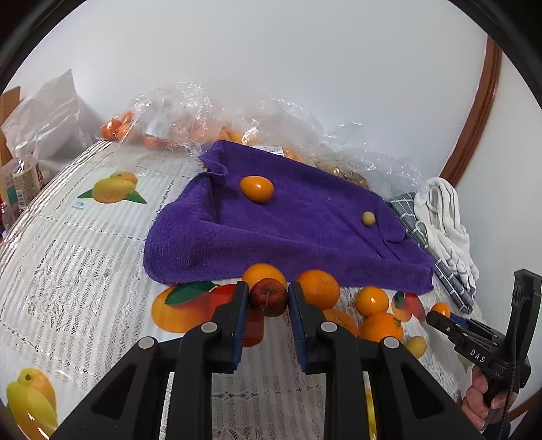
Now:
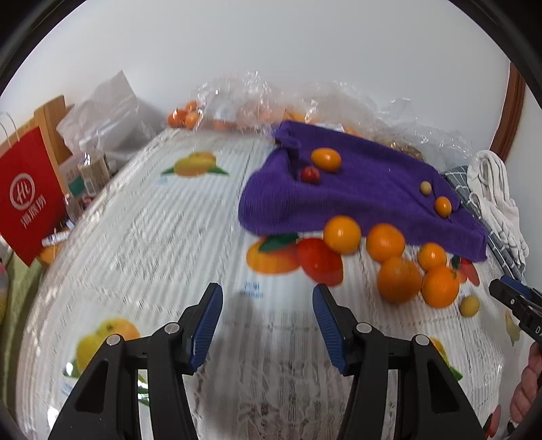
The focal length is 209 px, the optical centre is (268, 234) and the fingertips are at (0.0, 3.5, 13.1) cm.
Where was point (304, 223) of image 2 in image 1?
[220, 269]
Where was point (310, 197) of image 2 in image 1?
[225, 240]
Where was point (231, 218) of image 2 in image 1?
[139, 259]
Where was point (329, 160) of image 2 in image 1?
[260, 189]
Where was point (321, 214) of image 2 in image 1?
[240, 259]
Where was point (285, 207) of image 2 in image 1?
[196, 251]
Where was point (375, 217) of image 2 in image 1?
[304, 262]
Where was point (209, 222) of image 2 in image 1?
[116, 263]
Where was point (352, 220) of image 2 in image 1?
[275, 268]
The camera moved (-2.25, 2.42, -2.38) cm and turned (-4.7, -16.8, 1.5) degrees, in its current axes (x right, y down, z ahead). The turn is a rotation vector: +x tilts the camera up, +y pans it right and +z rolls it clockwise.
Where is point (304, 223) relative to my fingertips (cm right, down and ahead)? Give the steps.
In image 1: (220, 269)
Lens distortion: small
Without the rotation = (220, 269) rotated by (4.7, 16.8, -1.5) degrees = (283, 251)
Disparity in y = 251 - 223 = 28 px
Pixels from centre = 251 - 234 = 17 px
Depth = (focal length * move down - pixels from centre * move ahead) / disparity = (209 * 2.42 - 17 * (-2.38)) / 28 = (505.78 - (-40.46)) / 28 = 546.24 / 28 = 19.5 cm
Right of the camera = (x - centre x) * depth / focal length = (304 - 268) * 19.5 / 209 = 3.4 cm
Down from the camera = (y - centre y) * depth / focal length = (223 - 234) * 19.5 / 209 = -1.0 cm
From the fingertips = (right, down, depth) - fingertips = (3.4, -1.0, 19.5) - (0.0, 3.5, 13.1) = (3.4, -4.5, 6.4) cm
Would closing now pinch that exact spot? no
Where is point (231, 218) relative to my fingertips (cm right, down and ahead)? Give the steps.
In image 1: (139, 259)
Lens distortion: too large to triangulate
Depth by eye ≈ 19.2 cm
Right of the camera = (x - centre x) * depth / focal length = (231 - 268) * 19.2 / 209 = -3.4 cm
Down from the camera = (y - centre y) * depth / focal length = (218 - 234) * 19.2 / 209 = -1.5 cm
From the fingertips = (right, down, depth) - fingertips = (-3.4, -1.5, 19.2) - (0.0, 3.5, 13.1) = (-3.4, -5.0, 6.1) cm
Would closing now pinch that exact spot? no
